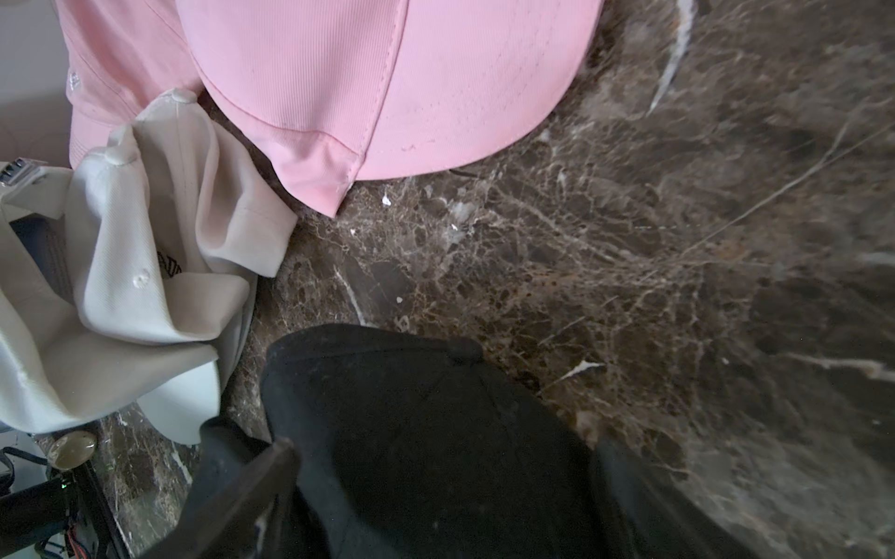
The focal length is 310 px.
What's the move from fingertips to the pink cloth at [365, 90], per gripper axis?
left: 41 millimeters, up: 96 millimeters, forward: 114 millimeters
